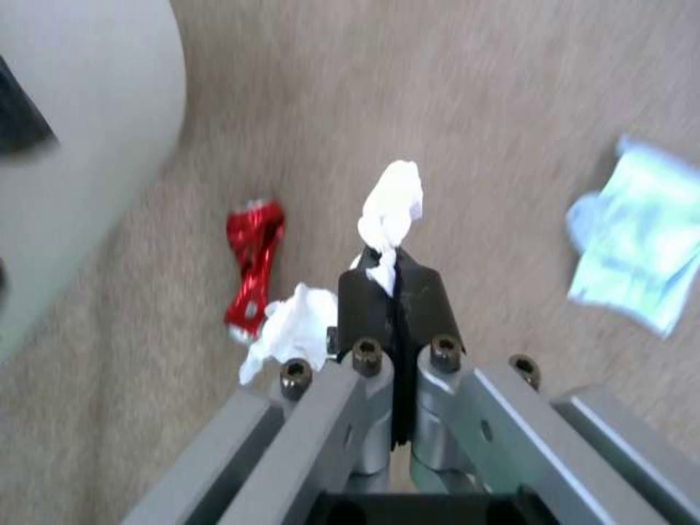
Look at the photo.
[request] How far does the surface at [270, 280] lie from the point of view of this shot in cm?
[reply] about 40.6 centimeters
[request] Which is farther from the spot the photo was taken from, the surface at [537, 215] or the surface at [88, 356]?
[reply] the surface at [88, 356]
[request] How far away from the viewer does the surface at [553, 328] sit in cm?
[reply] about 33.8 centimeters
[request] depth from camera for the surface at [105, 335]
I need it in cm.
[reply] about 46.6 centimeters
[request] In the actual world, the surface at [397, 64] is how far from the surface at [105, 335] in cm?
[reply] about 44.4 centimeters
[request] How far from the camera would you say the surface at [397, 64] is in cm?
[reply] about 36.6 centimeters
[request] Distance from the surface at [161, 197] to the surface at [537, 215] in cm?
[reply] about 42.5 centimeters
